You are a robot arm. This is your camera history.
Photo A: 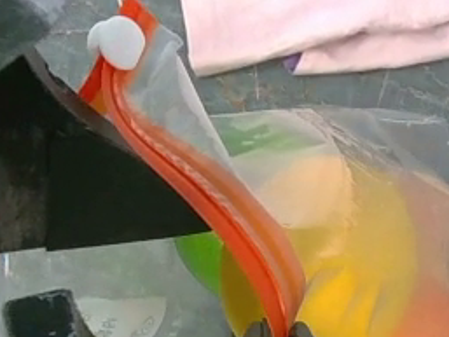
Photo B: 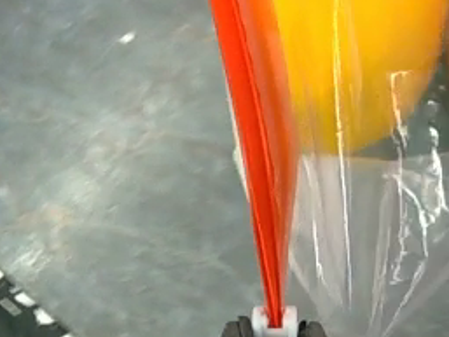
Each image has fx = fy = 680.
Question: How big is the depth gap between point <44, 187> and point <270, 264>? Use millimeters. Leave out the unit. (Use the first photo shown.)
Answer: 67

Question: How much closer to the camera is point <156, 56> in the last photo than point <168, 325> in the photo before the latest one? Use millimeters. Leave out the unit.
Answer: 77

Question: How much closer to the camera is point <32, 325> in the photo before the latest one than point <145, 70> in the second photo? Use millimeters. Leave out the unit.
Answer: 212

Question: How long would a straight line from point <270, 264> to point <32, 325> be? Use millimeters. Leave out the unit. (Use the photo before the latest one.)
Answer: 52

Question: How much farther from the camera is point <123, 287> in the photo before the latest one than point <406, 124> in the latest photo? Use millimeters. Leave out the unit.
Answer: 134

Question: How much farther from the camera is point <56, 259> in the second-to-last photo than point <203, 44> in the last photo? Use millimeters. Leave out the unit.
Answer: 101

